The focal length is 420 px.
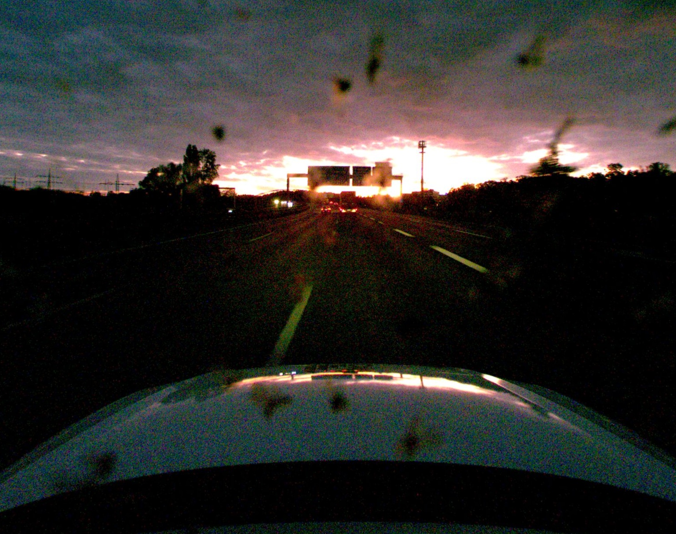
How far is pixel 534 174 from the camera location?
34.9m

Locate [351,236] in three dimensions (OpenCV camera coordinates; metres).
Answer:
(0.65, -1.45, 20.84)

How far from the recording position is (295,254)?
13.6 meters

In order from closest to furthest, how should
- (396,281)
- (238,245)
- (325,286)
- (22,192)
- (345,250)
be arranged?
(325,286) → (396,281) → (345,250) → (238,245) → (22,192)

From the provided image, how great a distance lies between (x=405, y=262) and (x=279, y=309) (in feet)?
18.8

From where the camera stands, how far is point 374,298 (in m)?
7.17

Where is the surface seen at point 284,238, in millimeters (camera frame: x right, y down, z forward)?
(-2502, -1303, 19986)

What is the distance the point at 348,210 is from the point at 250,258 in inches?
2329

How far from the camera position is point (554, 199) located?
3418 cm

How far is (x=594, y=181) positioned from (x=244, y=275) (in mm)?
32270

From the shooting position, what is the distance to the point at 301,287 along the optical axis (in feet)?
26.4

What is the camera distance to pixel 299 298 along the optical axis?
712 cm

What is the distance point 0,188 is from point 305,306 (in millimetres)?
58749

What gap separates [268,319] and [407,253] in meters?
8.27

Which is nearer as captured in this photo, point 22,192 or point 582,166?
point 582,166

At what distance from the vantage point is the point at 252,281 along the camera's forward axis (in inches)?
352

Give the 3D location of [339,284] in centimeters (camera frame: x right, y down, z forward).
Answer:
(3, 32, 841)

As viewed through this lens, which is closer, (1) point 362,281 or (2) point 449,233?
(1) point 362,281

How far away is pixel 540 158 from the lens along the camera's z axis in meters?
34.3

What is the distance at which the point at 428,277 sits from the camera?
912 cm

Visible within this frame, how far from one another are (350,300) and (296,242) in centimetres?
1177

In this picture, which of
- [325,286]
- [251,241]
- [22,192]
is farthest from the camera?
[22,192]

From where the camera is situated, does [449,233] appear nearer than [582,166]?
Yes
